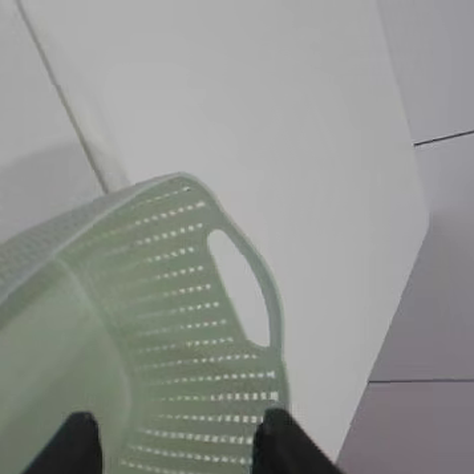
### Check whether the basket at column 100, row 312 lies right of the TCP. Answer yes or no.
no

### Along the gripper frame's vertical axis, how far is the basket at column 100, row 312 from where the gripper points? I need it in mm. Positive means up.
-82

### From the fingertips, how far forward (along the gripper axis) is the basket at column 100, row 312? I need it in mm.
217

